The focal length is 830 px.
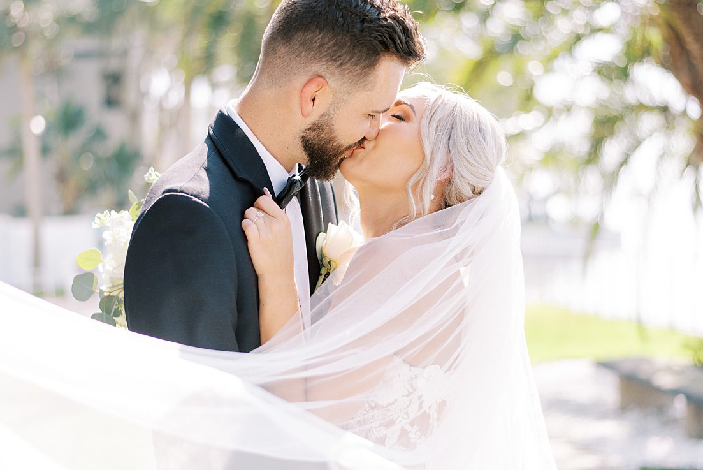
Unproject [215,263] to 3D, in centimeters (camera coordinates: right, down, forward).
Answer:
(-35, 7, 214)

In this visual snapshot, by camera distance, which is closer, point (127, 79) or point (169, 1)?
point (169, 1)

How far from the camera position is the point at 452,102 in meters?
2.97

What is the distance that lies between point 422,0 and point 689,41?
2.94 meters

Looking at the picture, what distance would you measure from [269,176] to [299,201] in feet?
1.42

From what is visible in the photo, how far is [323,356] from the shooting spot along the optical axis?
91.6 inches

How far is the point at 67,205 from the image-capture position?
33.4m

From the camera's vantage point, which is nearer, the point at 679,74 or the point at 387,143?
the point at 387,143

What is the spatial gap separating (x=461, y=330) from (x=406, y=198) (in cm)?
57

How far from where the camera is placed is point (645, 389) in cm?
952

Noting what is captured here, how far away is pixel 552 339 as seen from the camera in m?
16.7

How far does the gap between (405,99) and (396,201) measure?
1.21 feet

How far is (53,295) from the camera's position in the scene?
25.3m

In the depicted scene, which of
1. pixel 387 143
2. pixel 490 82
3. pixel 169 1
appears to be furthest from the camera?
pixel 169 1

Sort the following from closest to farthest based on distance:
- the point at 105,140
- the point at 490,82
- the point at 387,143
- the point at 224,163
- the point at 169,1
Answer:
the point at 224,163, the point at 387,143, the point at 490,82, the point at 169,1, the point at 105,140

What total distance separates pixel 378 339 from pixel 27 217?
110ft

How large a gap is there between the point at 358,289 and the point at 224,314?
56 cm

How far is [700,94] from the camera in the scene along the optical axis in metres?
9.02

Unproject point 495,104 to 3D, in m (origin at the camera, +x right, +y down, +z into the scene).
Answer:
(6.56, -5.92, 37.95)

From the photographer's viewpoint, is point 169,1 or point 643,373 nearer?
point 643,373

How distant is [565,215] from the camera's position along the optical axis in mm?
14247

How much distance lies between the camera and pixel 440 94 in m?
3.02

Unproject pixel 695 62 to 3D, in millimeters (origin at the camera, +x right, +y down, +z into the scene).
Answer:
(3708, -1864, 8974)
